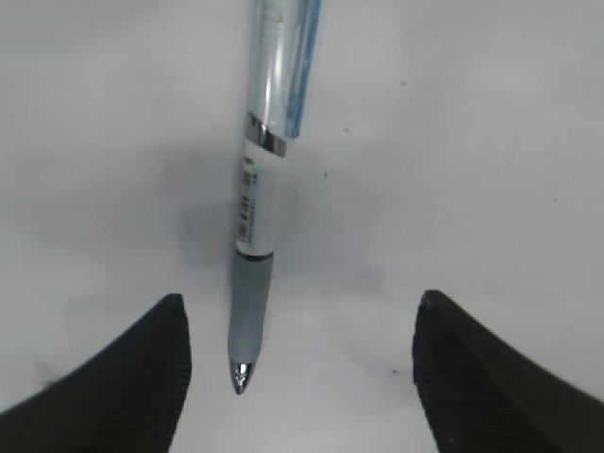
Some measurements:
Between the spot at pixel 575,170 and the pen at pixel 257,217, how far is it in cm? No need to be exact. About 10 centimeters.
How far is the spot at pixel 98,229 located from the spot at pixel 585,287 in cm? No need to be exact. About 17 centimeters.
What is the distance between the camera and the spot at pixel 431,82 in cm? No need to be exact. About 13 centimeters.
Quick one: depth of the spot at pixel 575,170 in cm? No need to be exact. About 15 centimeters.
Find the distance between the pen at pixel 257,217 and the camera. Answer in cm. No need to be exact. About 14 centimeters.
